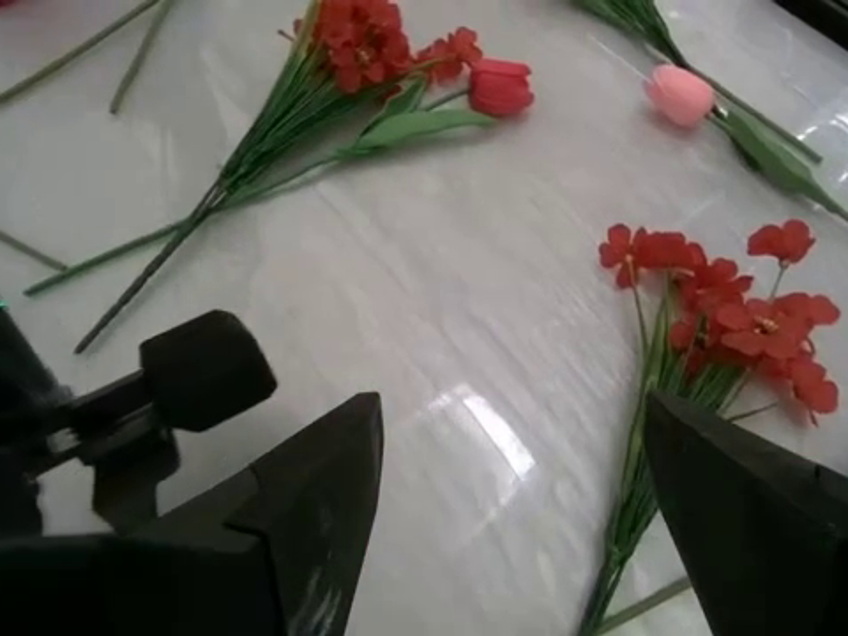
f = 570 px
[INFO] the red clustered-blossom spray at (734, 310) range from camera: 29.4 cm.
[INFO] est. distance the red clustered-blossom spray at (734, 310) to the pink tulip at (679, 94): 17.6 cm.
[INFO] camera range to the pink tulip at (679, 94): 38.7 cm.
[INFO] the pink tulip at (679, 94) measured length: 4.7 cm.
